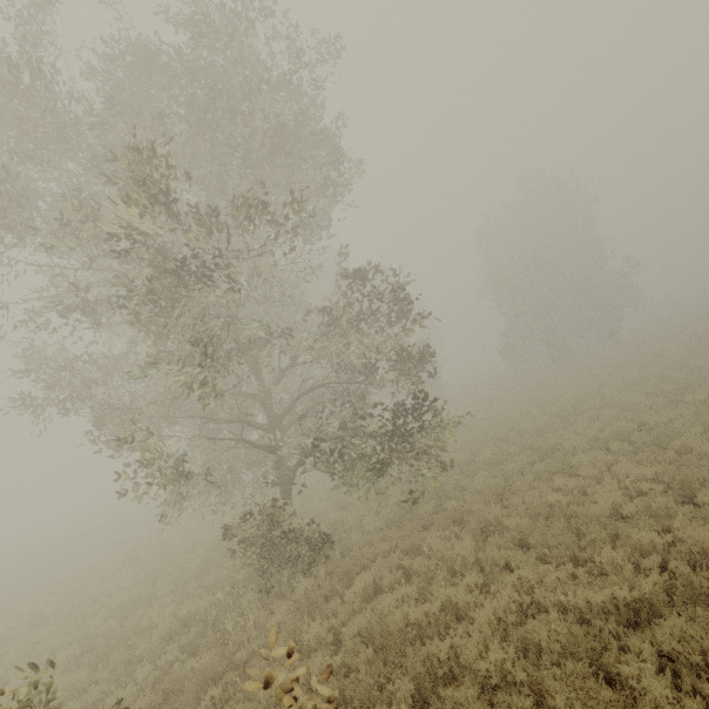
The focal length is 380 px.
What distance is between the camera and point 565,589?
6.35 m

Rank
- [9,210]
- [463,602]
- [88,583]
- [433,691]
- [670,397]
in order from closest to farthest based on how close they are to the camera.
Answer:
1. [433,691]
2. [463,602]
3. [9,210]
4. [670,397]
5. [88,583]

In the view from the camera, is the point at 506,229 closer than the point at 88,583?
No

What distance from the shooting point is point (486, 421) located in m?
20.2

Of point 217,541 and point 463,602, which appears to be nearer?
point 463,602

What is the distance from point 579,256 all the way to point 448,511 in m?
34.1

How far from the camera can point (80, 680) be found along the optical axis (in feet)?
28.4

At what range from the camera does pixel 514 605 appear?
20.1ft

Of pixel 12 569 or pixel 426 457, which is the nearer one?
pixel 426 457

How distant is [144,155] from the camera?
7.11 m

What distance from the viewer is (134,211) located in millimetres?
6114

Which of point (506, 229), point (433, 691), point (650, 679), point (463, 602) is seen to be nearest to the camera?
point (650, 679)

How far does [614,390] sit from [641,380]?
48.3 inches

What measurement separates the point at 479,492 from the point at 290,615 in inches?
251

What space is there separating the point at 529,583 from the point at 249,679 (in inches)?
230

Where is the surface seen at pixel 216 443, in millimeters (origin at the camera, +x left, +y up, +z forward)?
(6001, -3876, 16417)

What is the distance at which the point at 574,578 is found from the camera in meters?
7.01

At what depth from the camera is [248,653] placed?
7.90 metres

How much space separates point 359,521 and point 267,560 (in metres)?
3.79

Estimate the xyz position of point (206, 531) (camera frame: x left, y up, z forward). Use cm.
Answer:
(700, -835, 1774)

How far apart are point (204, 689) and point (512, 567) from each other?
21.2 ft

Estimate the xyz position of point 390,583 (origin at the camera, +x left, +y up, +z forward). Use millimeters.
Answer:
(-833, -5309, 8616)
